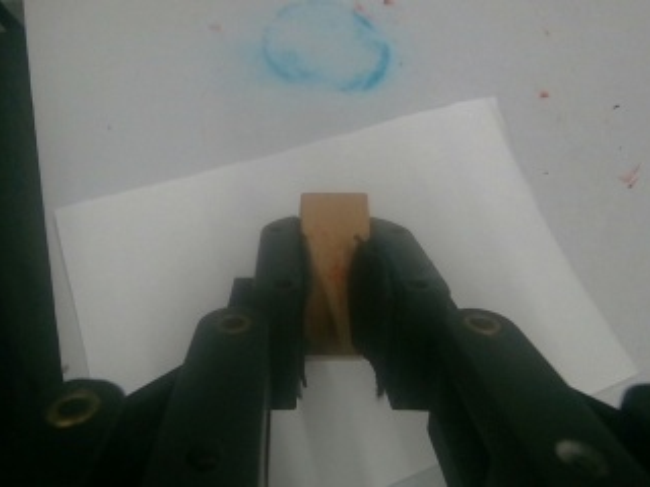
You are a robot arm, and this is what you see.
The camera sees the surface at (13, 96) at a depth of 14 cm.
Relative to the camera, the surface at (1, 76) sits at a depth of 14 cm.
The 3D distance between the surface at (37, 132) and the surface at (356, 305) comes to 12 cm.
